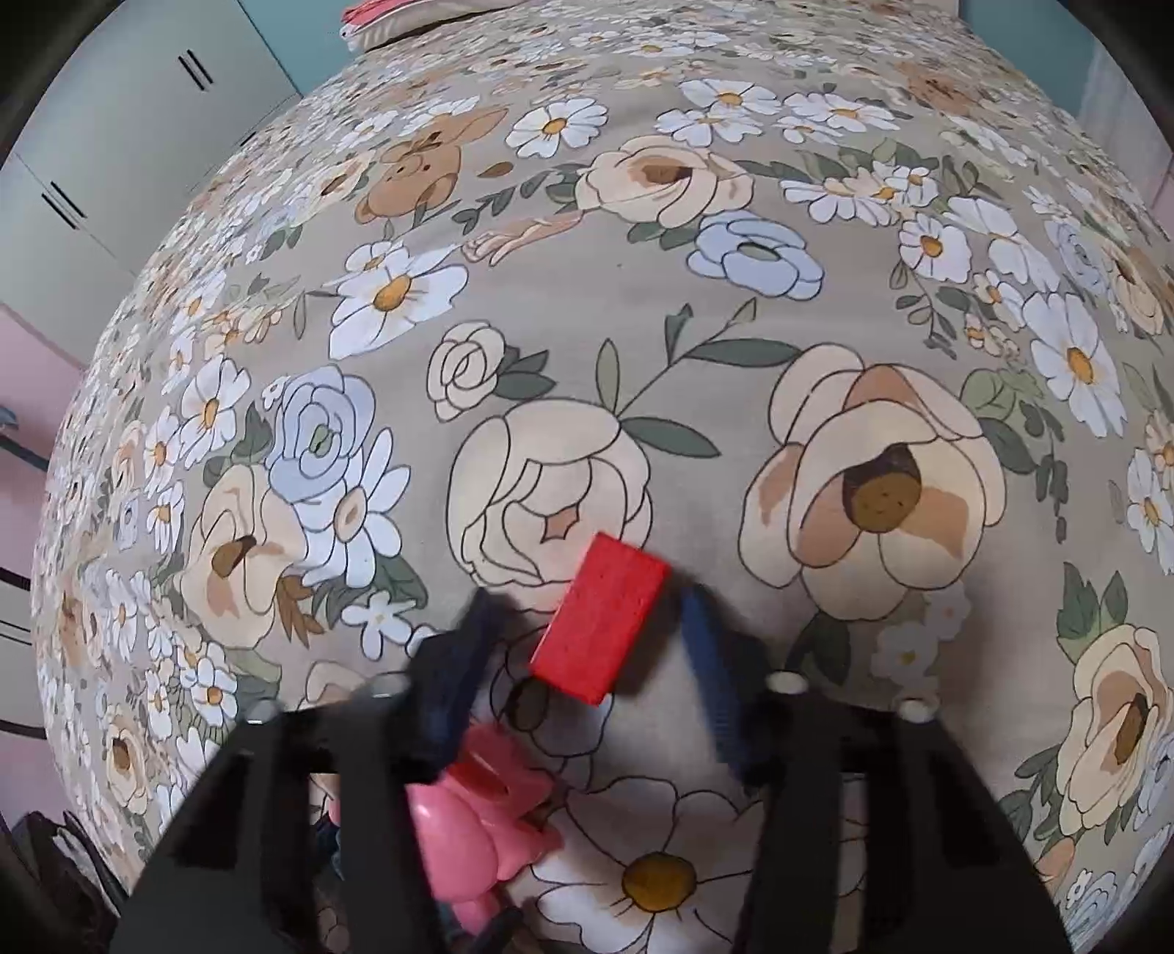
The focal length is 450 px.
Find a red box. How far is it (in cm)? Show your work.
Location: (593, 630)
Edge pixels: (562, 601), (635, 637)
Apparent size = sqrt((635 - 562)**2 + (637 - 601)**2) = 81 px
Actual size ~ 1.9 cm
Distance = focal length * actual size / apparent size = 450 * 1.9 / 81 = 10.6 cm
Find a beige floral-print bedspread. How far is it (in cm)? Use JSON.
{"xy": [784, 299], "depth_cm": 13.6}
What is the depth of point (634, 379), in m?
0.135
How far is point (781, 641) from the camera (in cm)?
10.6
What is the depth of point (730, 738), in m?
0.069
